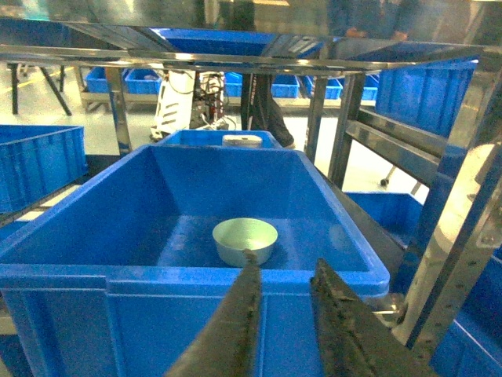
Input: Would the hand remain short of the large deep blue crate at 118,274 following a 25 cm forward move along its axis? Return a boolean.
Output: False
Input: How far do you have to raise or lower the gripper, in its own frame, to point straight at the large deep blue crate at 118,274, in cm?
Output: 11.2 cm down.
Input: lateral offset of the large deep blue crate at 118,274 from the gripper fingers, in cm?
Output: 12.4 cm to the left.
